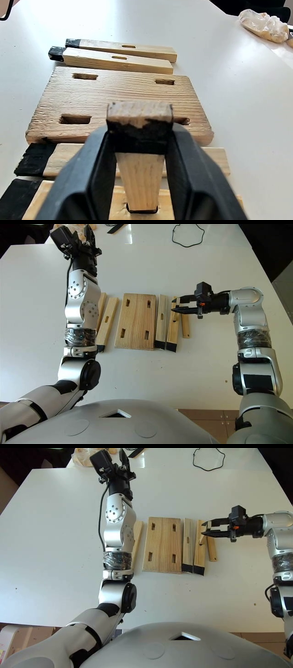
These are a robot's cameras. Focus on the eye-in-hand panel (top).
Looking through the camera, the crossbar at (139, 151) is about 3 in away.
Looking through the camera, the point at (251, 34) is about 22 in away.
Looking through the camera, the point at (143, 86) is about 10 in away.
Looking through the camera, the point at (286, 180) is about 8 in away.
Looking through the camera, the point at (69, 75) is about 9 in away.
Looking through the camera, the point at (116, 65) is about 11 in away.
